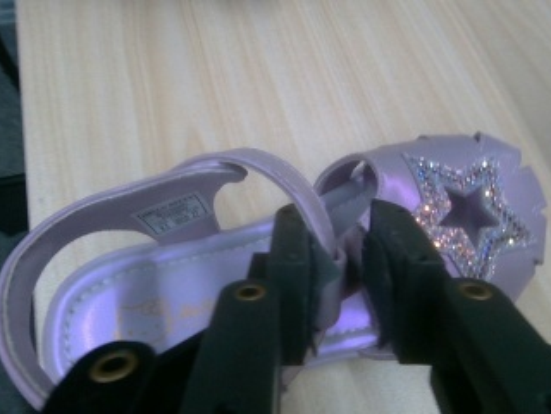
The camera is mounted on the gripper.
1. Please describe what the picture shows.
The picture shows a lilac sandal with a glittery star on a light wood-grain surface, with the black jaws of a gripper positioned around its strap.
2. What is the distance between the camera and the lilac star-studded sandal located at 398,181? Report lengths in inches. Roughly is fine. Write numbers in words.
four inches
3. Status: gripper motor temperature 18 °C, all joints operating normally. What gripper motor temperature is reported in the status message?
The reported gripper motor temperature is 18 °C.
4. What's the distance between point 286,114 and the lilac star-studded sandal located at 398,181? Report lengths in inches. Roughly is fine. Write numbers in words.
three inches
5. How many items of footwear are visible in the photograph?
One item
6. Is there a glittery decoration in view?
Yes, there is a glittery decoration in view.
